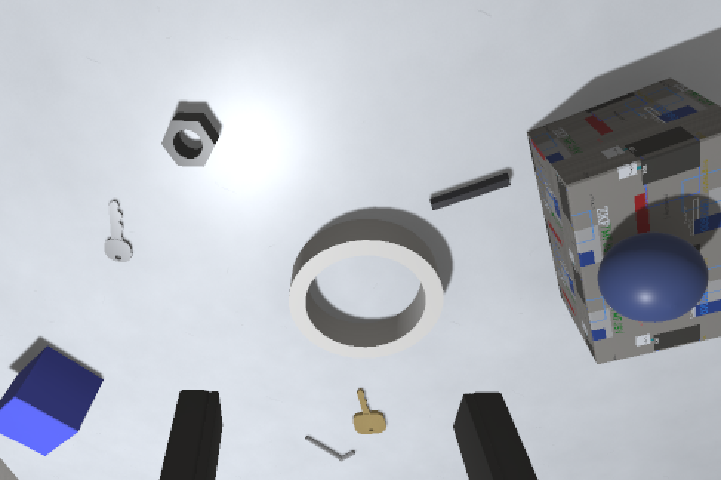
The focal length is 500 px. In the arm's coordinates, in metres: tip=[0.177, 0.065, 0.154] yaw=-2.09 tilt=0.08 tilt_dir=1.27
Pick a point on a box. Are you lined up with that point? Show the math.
Box: at (640, 187)
Going straight down, the gripper lands at: (341, 82)
Error right in the picture ≈ 0.130 m
Error up in the picture ≈ -0.020 m
Picture right, in the arm's axes = (cos(yaw), sin(yaw)) = (cos(-2.09), sin(-2.09)) = (-0.496, -0.868)
Picture up, in the arm's axes = (-sin(yaw), cos(yaw)) = (0.868, -0.496)
Move = error right × picture right + error up × picture up = 0.130 × (-0.496, -0.868) + (-0.020) × (0.868, -0.496) = (-0.082, -0.103) m
Target = tip + move = (0.177, 0.065) + (-0.082, -0.103) = (0.095, -0.038) m
Length of the move = √((-0.082)² + (-0.103)²) = 0.132 m
Lined up (within 0.02 m)? 0.132 ≥ 0.02, so no
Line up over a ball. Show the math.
Ball: at (653, 277)
Going straight down, the gripper lands at: (341, 82)
Error right in the picture ≈ 0.130 m
Error up in the picture ≈ -0.043 m
Picture right, in the arm's axes = (cos(yaw), sin(yaw)) = (cos(-2.09), sin(-2.09)) = (-0.496, -0.868)
Picture up, in the arm's axes = (-sin(yaw), cos(yaw)) = (0.868, -0.496)
Move = error right × picture right + error up × picture up = 0.130 × (-0.496, -0.868) + (-0.043) × (0.868, -0.496) = (-0.102, -0.092) m
Target = tip + move = (0.177, 0.065) + (-0.102, -0.092) = (0.075, -0.027) m
Length of the move = √((-0.102)² + (-0.092)²) = 0.137 m
Lined up before the move (within 0.02 m)? 0.137 ≥ 0.02, so no
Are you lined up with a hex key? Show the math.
Hex key: at (330, 451)
Going straight down, the gripper lands at: (341, 82)
Error right in the picture ≈ 0.014 m, ignoring height (the point only appears left of the landing spot because of the viewpoint)
Error up in the picture ≈ -0.323 m
Picture right, in the arm's axes = (cos(yaw), sin(yaw)) = (cos(-2.09), sin(-2.09)) = (-0.496, -0.868)
Picture up, in the arm's axes = (-sin(yaw), cos(yaw)) = (0.868, -0.496)
Move = error right × picture right + error up × picture up = 0.014 × (-0.496, -0.868) + (-0.323) × (0.868, -0.496) = (-0.287, 0.148) m
Target = tip + move = (0.177, 0.065) + (-0.287, 0.148) = (-0.110, 0.213) m
Length of the move = √((-0.287)² + 0.148²) = 0.323 m
Lined up (within 0.02 m)? 0.323 ≥ 0.02, so no
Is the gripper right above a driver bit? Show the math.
Driver bit: at (470, 191)
Going straight down, the gripper lands at: (341, 82)
Error right in the picture ≈ 0.076 m
Error up in the picture ≈ -0.054 m
Picture right, in the arm's axes = (cos(yaw), sin(yaw)) = (cos(-2.09), sin(-2.09)) = (-0.496, -0.868)
Picture up, in the arm's axes = (-sin(yaw), cos(yaw)) = (0.868, -0.496)
Move = error right × picture right + error up × picture up = 0.076 × (-0.496, -0.868) + (-0.054) × (0.868, -0.496) = (-0.085, -0.039) m
Target = tip + move = (0.177, 0.065) + (-0.085, -0.039) = (0.092, 0.026) m
Length of the move = √((-0.085)² + (-0.039)²) = 0.094 m
Lined up (within 0.02 m)? 0.094 ≥ 0.02, so no
